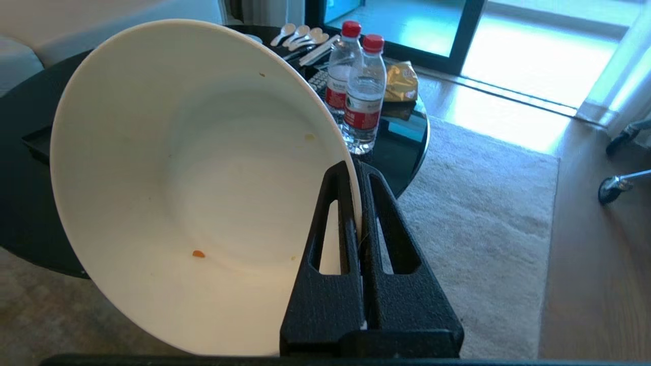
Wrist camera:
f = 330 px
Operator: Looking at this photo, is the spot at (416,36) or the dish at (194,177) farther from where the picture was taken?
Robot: the spot at (416,36)
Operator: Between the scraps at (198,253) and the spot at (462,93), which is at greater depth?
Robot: the spot at (462,93)
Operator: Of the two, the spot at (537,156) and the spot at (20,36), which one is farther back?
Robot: the spot at (537,156)
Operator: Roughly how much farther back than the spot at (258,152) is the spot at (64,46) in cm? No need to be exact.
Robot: 88 cm
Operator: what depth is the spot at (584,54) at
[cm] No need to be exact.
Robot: 204 cm
